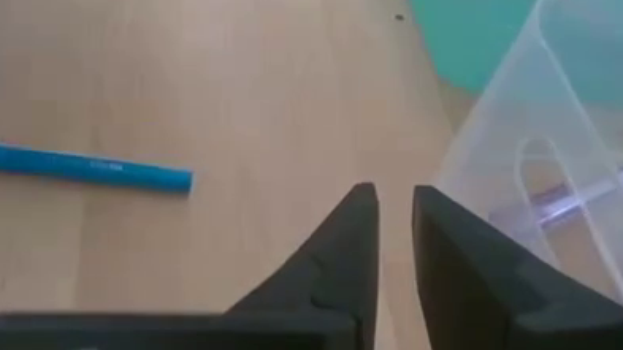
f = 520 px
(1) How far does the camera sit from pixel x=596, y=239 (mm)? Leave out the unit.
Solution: 116
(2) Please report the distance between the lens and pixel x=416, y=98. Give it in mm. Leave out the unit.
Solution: 224
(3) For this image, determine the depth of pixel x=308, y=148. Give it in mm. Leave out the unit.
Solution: 195
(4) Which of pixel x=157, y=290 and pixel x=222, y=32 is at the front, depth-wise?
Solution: pixel x=157, y=290
